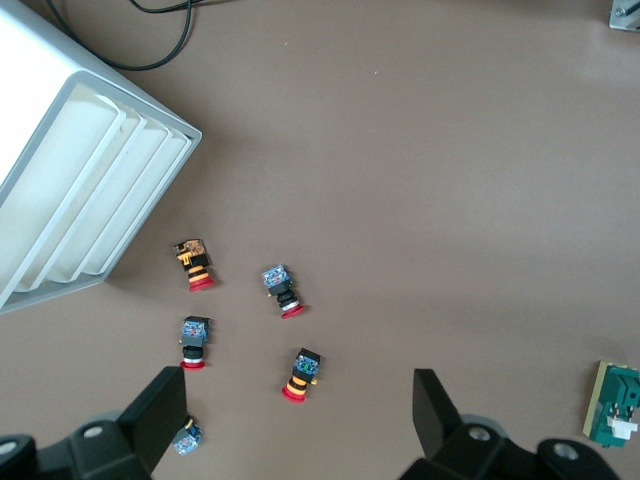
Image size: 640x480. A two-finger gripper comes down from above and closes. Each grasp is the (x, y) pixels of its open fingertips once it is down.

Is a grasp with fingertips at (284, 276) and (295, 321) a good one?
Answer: No

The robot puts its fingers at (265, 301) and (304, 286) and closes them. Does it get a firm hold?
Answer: Yes

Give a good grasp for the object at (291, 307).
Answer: [[267, 296], [300, 283]]

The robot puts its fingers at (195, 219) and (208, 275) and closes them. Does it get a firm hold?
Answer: No

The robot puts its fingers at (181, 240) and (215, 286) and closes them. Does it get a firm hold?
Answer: Yes

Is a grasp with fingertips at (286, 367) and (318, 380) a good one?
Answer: Yes

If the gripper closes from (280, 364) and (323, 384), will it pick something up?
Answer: Yes

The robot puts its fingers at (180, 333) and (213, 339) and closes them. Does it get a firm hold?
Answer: Yes

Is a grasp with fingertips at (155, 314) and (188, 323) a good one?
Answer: No

